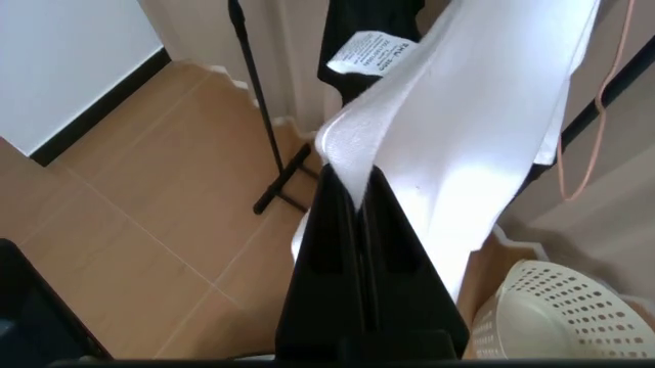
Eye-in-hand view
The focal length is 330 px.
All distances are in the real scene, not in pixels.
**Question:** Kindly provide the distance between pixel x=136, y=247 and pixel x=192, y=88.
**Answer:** about 3.0 feet

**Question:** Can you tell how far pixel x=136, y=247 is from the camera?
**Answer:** about 4.4 feet

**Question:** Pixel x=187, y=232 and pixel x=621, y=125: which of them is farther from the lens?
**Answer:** pixel x=187, y=232

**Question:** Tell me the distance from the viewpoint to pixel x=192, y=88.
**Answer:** about 5.8 feet

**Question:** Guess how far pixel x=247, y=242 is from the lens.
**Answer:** about 4.4 feet

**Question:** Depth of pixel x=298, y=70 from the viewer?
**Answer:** about 3.9 feet

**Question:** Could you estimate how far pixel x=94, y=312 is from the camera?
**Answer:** about 4.0 feet

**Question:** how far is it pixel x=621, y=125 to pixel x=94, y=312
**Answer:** about 5.6 feet

